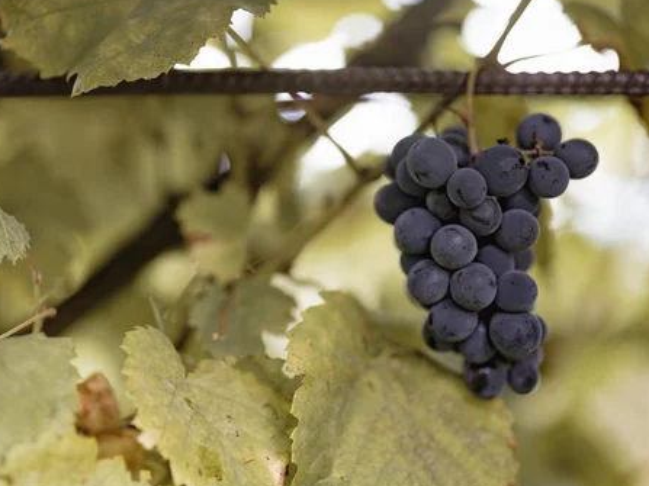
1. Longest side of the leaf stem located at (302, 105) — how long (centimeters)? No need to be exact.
8cm
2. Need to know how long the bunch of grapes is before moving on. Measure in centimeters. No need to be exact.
9cm
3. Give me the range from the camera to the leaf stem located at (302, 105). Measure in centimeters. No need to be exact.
47cm
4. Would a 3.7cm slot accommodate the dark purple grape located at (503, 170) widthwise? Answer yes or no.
yes
